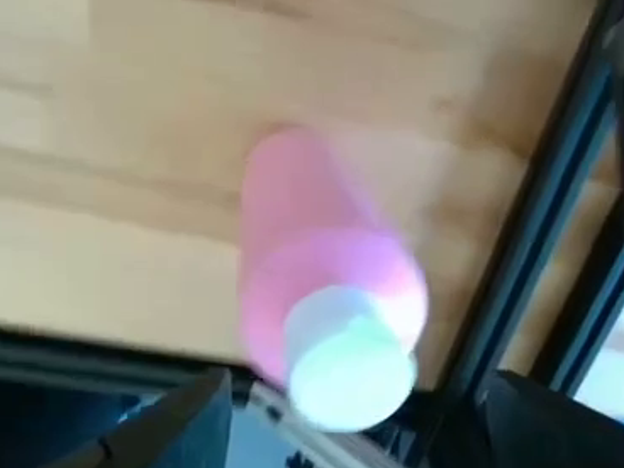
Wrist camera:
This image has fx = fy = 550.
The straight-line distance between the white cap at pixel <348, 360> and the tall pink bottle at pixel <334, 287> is 2.1 centimetres.
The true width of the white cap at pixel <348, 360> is 2.6 centimetres.
